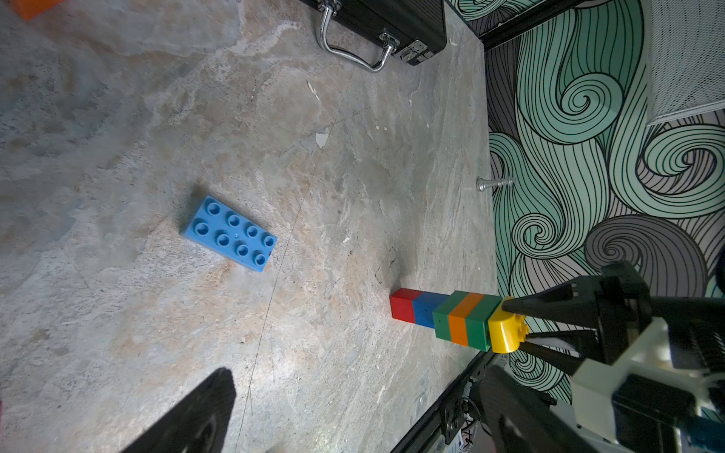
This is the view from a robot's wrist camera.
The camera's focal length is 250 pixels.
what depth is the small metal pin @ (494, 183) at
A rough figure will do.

Estimated at 60 centimetres.

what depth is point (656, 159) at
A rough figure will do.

Estimated at 52 centimetres.

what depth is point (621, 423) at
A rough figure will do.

Estimated at 14 centimetres.

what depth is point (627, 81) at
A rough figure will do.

Estimated at 54 centimetres.

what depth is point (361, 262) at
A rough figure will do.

Estimated at 33 centimetres.

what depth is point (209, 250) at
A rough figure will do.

Estimated at 21 centimetres.

